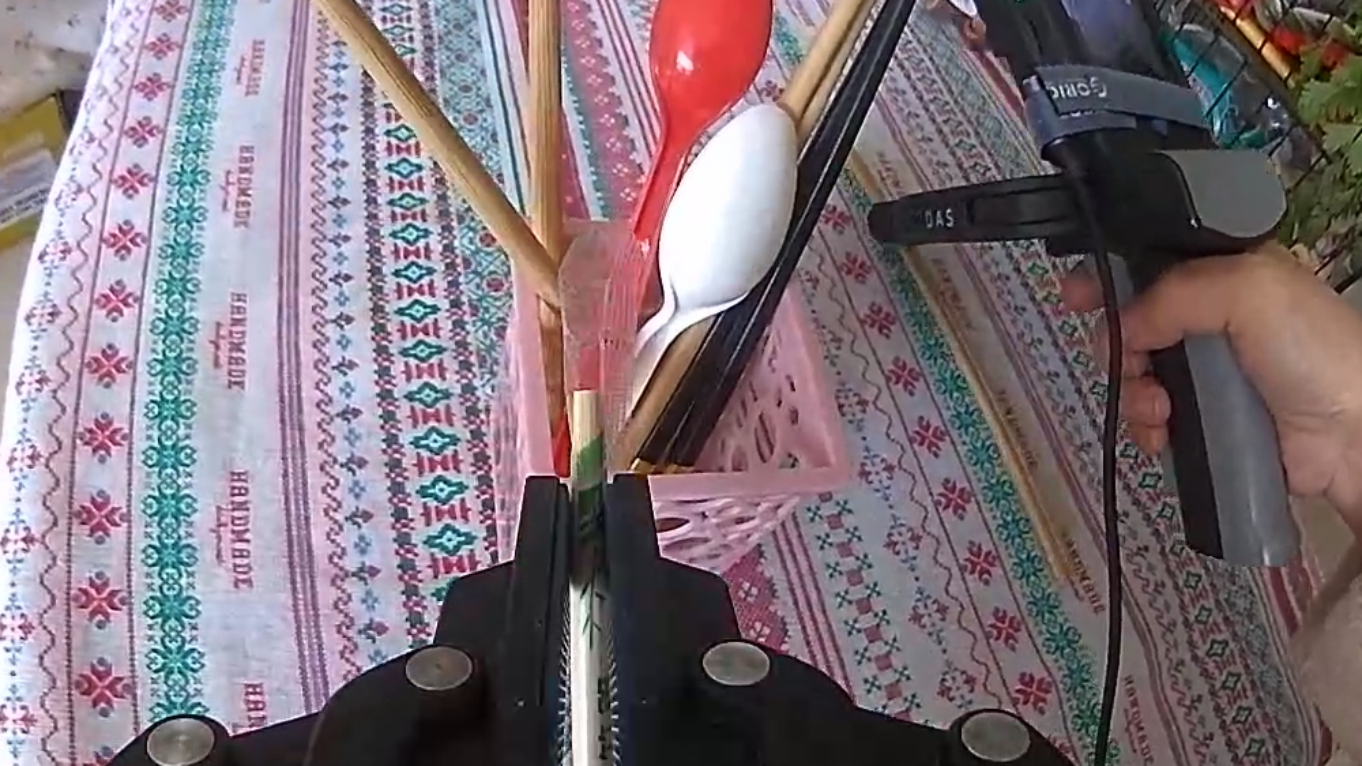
### is a 4 centimeters opening between the fingers wide enough for the white spoon at (723, 221)? Reply YES or NO.
YES

### In the photo, compared with the white spoon at (723, 221), is the pink perforated basket at (751, 446) down or up?
Down

### Relative to the photo, should the pink perforated basket at (751, 446) be pushed down or up so it arrives at the red spoon at (706, 44)?
Up

